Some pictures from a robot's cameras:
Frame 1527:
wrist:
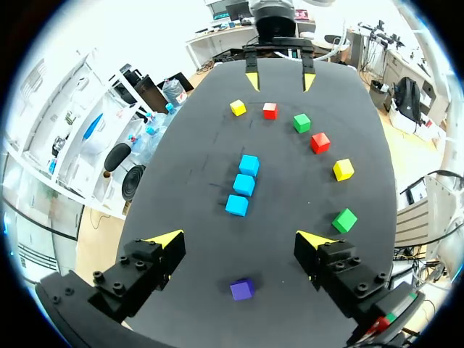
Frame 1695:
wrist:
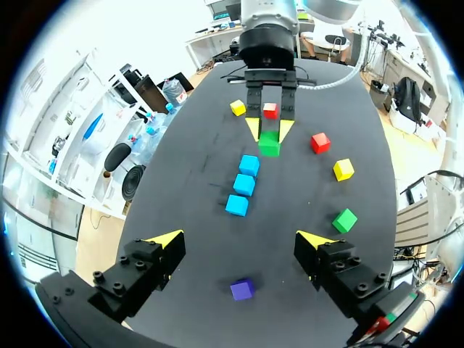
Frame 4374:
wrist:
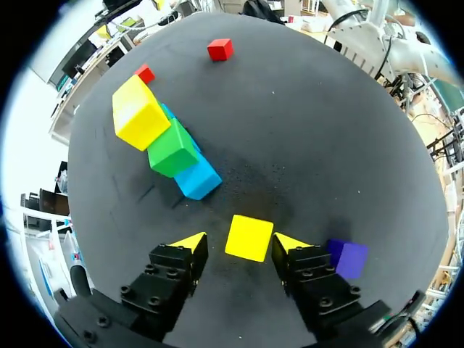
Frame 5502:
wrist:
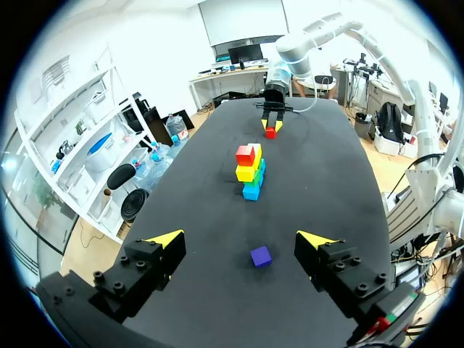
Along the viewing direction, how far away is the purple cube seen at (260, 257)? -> 23.8 cm
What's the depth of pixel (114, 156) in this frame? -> 107.2 cm
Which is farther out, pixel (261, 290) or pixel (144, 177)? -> pixel (144, 177)
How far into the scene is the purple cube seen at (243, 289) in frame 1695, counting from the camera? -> 19.8 cm
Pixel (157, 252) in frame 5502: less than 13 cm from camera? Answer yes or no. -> yes
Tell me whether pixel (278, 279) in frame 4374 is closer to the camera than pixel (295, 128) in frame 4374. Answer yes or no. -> yes
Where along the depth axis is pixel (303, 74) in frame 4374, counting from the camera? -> 17.0 cm
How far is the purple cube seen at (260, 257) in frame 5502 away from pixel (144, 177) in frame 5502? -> 132.7 cm
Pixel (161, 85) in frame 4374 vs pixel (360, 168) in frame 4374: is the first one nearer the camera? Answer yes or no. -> no
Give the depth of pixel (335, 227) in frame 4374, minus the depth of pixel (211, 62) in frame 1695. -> -223.3 cm
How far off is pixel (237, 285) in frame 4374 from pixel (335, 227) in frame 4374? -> 11.1 cm
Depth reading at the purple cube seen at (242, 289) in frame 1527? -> 19.8 cm
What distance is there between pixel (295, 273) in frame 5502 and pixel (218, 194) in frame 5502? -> 26.2 cm
